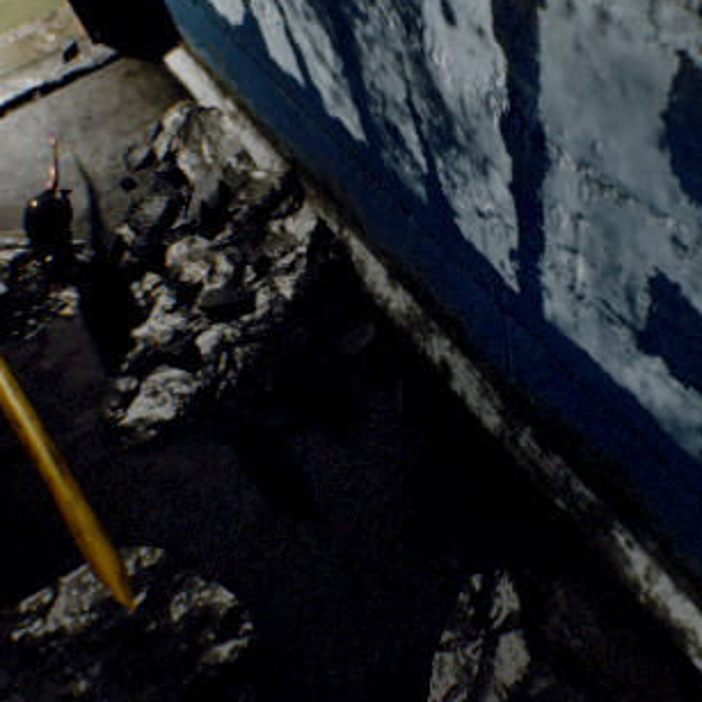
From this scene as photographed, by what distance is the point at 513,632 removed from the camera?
185cm

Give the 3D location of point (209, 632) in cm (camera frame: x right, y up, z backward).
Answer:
(-35, -73, -209)

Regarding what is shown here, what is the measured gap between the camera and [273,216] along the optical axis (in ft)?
9.07

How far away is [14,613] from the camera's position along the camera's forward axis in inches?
89.3

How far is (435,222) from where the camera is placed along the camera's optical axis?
5.80 feet

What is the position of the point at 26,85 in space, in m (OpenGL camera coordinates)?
(-1.52, 1.29, -3.66)

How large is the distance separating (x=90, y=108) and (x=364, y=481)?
2334 mm

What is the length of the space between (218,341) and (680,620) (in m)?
1.56

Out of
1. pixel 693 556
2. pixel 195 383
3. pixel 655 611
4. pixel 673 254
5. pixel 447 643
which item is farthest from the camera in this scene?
pixel 195 383

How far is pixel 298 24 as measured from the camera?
5.83 ft

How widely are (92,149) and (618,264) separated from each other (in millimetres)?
2817

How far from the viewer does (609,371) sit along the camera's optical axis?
138 cm

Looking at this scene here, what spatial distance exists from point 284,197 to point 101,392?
0.92m

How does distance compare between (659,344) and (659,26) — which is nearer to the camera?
(659,26)

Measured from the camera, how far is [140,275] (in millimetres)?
2831

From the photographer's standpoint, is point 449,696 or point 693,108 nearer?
point 693,108

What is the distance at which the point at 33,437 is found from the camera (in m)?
2.52

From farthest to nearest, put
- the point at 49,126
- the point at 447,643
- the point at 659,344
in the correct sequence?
1. the point at 49,126
2. the point at 447,643
3. the point at 659,344

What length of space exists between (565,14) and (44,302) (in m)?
2.45

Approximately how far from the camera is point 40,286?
2.89 meters

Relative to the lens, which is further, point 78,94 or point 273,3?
point 78,94

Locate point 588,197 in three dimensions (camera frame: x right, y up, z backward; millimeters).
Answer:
(367, 235, -1060)

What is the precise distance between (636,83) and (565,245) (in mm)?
441
